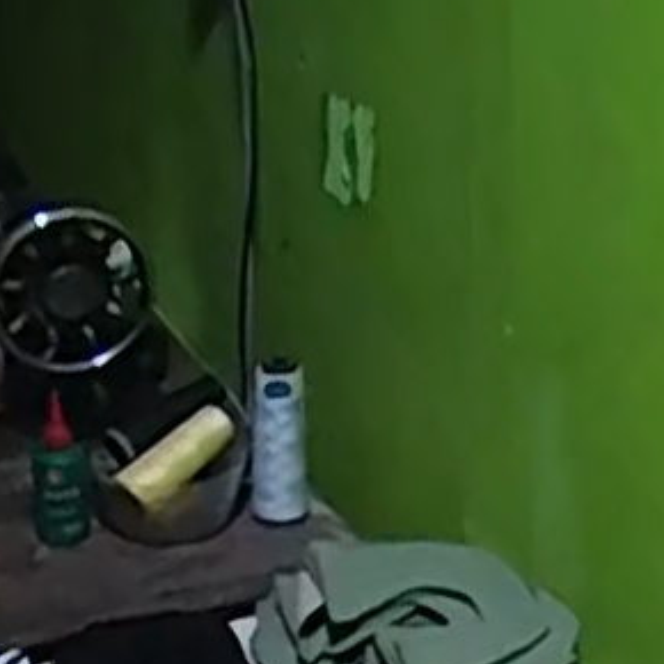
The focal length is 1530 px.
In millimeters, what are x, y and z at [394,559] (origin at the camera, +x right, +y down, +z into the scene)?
(41, 149, 999)

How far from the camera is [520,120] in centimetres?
92.2

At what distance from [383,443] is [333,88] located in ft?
0.929

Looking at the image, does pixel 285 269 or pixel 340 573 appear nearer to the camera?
pixel 340 573

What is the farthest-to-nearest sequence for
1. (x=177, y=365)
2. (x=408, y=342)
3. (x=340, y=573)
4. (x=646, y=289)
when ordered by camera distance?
(x=177, y=365), (x=408, y=342), (x=340, y=573), (x=646, y=289)

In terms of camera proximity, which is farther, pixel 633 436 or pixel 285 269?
pixel 285 269

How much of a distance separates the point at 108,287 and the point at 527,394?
41.9 cm

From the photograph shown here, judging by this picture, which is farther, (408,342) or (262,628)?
(408,342)

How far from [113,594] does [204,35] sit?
540 millimetres

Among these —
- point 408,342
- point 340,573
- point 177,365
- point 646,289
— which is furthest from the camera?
point 177,365

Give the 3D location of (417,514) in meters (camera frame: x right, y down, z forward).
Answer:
(0.065, 0.139, 1.161)

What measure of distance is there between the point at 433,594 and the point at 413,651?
7.4 centimetres

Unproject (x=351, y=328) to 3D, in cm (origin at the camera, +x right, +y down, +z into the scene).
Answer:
(1.5, -0.2, 118.4)

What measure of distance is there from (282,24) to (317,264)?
194mm

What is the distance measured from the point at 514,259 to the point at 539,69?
13.2 cm

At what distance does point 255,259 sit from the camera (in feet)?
4.392

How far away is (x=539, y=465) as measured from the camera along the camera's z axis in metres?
1.032

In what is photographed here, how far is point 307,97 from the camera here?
1.248 m

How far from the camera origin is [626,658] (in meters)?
0.977

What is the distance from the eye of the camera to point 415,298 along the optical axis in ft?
3.632

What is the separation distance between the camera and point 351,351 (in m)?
1.188

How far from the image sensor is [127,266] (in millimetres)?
1272

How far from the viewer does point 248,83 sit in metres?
1.306
